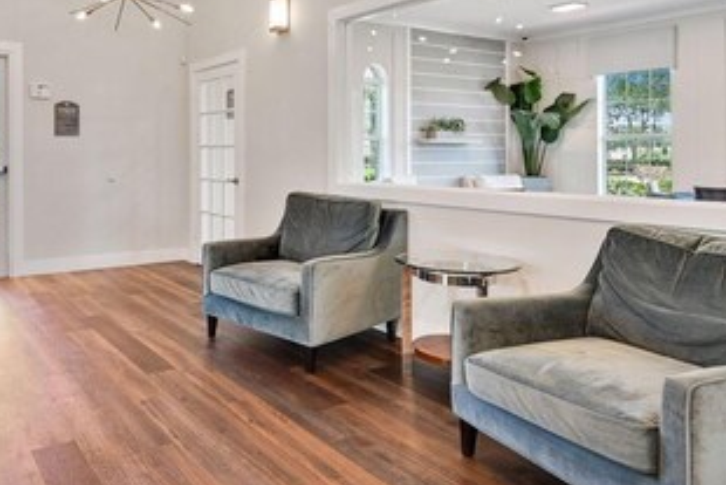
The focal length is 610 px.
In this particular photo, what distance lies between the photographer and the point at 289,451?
259cm

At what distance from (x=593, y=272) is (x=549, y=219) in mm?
491

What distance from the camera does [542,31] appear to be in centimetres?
640

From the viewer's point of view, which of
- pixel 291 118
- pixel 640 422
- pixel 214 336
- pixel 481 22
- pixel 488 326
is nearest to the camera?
pixel 640 422

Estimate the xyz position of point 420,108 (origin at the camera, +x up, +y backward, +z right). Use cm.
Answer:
(122, -564, 47)

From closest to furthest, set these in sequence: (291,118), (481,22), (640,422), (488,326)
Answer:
1. (640,422)
2. (488,326)
3. (291,118)
4. (481,22)

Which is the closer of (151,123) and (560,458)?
(560,458)

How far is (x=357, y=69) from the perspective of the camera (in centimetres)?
449

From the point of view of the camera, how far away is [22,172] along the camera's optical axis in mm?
5000

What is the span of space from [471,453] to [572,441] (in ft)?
1.97

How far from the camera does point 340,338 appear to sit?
3.76 meters

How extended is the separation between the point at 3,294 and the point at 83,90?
2053 mm

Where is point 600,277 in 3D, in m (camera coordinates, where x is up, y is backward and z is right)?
(-0.11, -2.87, 0.92)

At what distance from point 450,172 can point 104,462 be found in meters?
4.22

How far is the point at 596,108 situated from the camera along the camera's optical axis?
6.49 m

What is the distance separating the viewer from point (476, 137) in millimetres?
6414

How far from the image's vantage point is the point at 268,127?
4954 mm

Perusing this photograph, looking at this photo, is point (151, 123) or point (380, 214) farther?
point (151, 123)

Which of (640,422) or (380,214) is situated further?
(380,214)

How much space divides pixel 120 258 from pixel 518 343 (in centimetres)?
431

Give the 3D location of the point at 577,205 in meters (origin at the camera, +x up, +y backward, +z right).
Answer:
(0.21, -3.23, 0.96)

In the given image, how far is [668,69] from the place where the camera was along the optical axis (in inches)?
241

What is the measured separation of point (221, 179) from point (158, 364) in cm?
275
